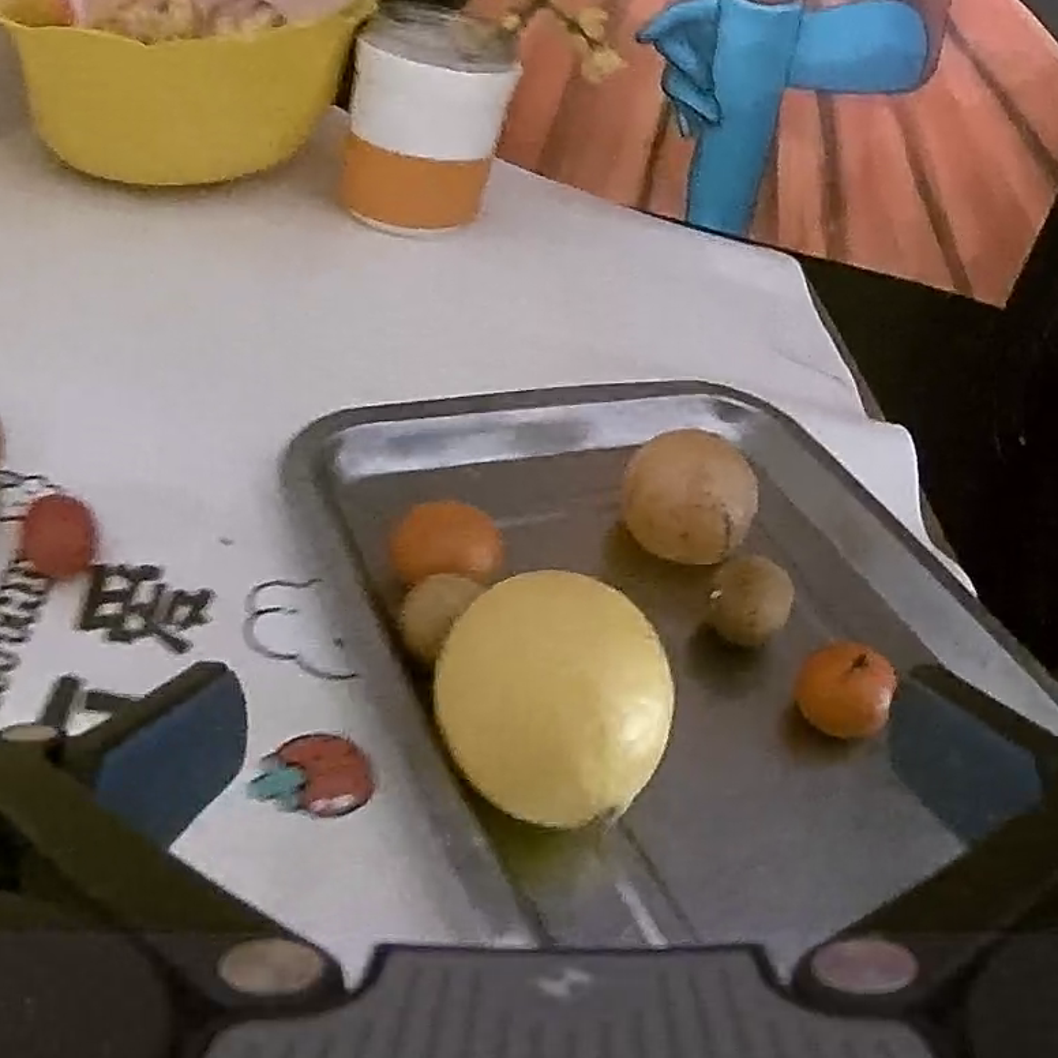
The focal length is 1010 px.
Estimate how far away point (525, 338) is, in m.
0.45
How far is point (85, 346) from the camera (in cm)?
35.6
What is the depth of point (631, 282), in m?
0.53
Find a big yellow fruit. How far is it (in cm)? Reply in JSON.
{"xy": [555, 678], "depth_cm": 22.1}
